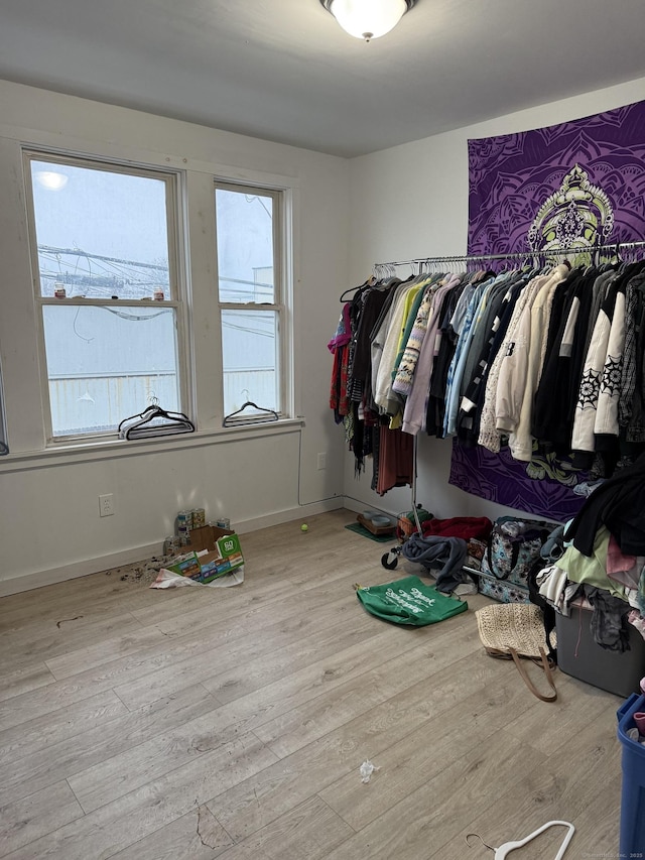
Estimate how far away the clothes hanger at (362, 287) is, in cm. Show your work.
Edge pixels: (339, 301), (377, 279)
Actual span ≈ 27.0 cm
Span in the image = sqrt((377 - 339)^2 + (301 - 279)^2) = 44 px
Focal length ≈ 580 px
Distance = focal length * actual span / span in the image = 580 * 27.0 / 44 = 355.9 cm
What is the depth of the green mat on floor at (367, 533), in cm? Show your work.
Edge pixels: (345, 528), (395, 537)
Actual span ≈ 34.9 cm
Span in the image = sqrt((395 - 345)^2 + (537 - 528)^2) = 51 px
Distance = focal length * actual span / span in the image = 580 * 34.9 / 51 = 396.9 cm
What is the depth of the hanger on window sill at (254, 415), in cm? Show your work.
Edge pixels: (223, 420), (278, 414)
Actual span ≈ 38.3 cm
Span in the image = sqrt((278 - 223)^2 + (420 - 414)^2) = 55 px
Distance = focal length * actual span / span in the image = 580 * 38.3 / 55 = 403.9 cm
